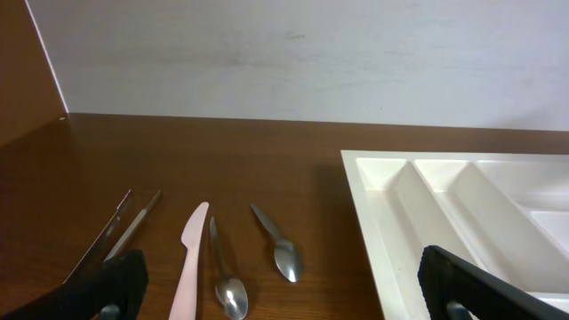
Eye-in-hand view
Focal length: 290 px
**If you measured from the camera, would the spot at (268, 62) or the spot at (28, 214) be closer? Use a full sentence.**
Of the spot at (268, 62) and the spot at (28, 214), the lower depth value goes to the spot at (28, 214).

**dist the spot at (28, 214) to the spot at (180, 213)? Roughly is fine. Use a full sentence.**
The segment joining the spot at (28, 214) and the spot at (180, 213) has a length of 7 in.

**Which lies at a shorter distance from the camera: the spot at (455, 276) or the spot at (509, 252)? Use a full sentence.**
Between the spot at (509, 252) and the spot at (455, 276), the nearer to the camera turns out to be the spot at (455, 276).

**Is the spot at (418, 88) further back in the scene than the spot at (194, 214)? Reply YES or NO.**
YES

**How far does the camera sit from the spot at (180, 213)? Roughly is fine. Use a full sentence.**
Relative to the camera, the spot at (180, 213) sits at a depth of 14 in.

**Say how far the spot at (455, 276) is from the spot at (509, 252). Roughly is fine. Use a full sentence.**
The spot at (455, 276) and the spot at (509, 252) sit about 12 in from each other.

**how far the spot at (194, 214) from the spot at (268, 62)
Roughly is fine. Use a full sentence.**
From the spot at (194, 214) to the spot at (268, 62) it is 13 in.

